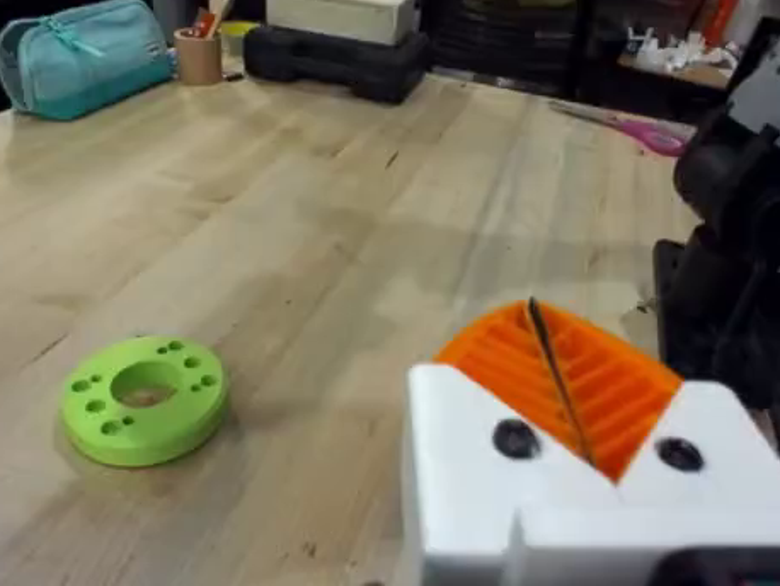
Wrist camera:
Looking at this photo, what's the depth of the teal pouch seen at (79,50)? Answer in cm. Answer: 67.0 cm
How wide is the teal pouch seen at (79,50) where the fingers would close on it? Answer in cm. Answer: 10.8 cm
